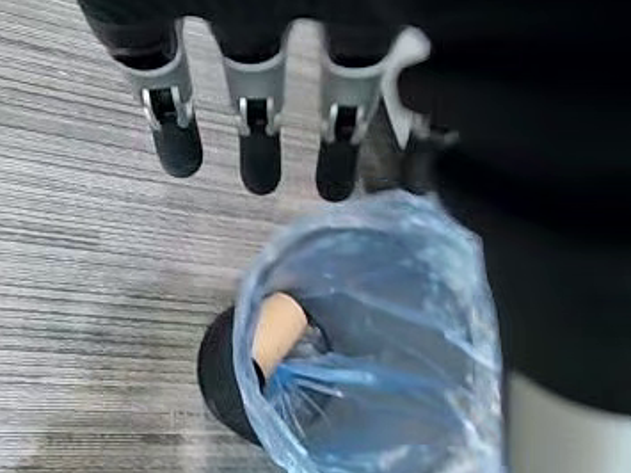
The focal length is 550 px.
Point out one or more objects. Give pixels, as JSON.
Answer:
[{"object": "blue plastic bag", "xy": [395, 345]}]

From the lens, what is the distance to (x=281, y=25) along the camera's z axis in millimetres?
88

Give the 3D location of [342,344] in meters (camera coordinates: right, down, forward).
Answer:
(0.027, 0.112, 0.567)

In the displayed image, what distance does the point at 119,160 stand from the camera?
62.7cm

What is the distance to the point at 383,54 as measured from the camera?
0.13 metres

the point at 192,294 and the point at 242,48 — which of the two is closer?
the point at 242,48

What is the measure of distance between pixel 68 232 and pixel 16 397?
17.2cm

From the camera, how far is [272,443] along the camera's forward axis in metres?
0.40

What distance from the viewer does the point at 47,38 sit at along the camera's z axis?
0.64m

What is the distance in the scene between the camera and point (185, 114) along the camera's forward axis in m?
0.17

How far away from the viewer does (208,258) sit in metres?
0.63

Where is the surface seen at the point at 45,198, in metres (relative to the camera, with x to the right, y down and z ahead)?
(-0.281, -0.039, 0.598)

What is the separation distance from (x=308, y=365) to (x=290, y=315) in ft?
0.23

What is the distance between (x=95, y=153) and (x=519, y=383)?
24.55 inches

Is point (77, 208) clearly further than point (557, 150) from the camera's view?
Yes

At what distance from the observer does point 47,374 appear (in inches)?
22.04

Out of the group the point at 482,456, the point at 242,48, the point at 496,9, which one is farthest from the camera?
the point at 482,456

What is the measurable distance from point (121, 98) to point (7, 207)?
168 mm
